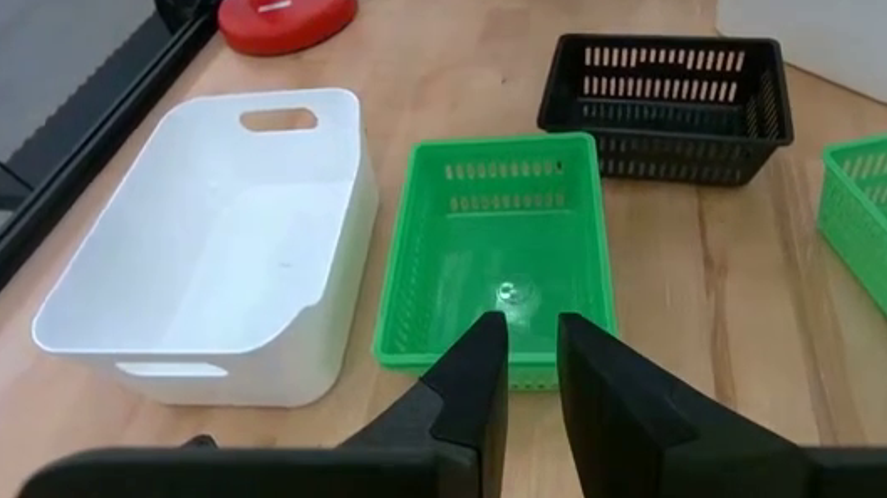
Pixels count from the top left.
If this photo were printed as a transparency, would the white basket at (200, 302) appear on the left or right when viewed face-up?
left
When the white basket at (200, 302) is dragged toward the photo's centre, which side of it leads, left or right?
right
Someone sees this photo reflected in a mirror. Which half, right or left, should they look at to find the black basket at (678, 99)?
left
